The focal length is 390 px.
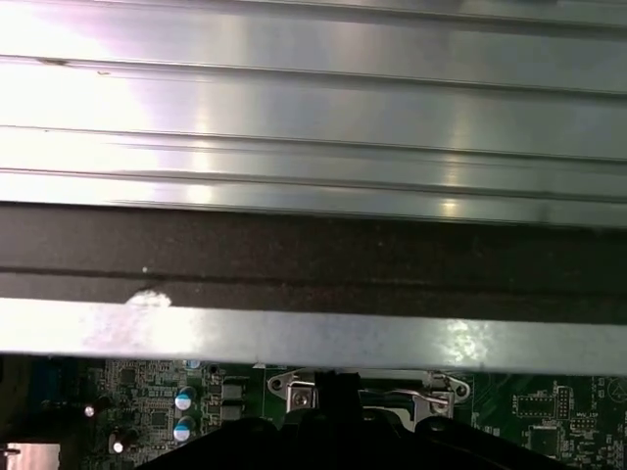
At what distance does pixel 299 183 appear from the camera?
0.235 metres

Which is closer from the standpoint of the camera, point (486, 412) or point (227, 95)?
point (486, 412)

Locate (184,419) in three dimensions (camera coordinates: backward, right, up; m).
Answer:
(-0.191, -0.064, -0.089)

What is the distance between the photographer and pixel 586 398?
0.657 feet

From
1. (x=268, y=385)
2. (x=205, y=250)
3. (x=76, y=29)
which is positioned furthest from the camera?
(x=76, y=29)

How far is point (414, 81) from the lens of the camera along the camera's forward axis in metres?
0.224

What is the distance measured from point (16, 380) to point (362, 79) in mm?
229

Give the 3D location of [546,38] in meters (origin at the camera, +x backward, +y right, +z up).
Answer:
(-0.225, 0.137, 0.118)

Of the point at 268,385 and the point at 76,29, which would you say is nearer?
the point at 268,385

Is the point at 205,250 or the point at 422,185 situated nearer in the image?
the point at 205,250

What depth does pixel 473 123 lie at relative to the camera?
22.6cm

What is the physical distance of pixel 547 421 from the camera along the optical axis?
0.199 m

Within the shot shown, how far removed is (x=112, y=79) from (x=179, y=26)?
50 millimetres

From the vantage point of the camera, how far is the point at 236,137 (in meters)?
0.226

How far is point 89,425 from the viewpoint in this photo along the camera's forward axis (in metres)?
0.188

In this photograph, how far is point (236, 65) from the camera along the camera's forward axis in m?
0.222

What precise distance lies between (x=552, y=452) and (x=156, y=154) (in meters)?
0.272

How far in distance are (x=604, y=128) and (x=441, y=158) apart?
98 millimetres

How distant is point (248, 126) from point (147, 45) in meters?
0.074

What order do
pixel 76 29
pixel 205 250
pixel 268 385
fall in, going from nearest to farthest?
pixel 205 250 → pixel 268 385 → pixel 76 29

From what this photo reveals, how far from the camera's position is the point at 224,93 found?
0.222 m

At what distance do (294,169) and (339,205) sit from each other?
1.37 inches

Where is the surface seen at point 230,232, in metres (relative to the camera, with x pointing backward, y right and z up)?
(-0.046, -0.010, 0.001)
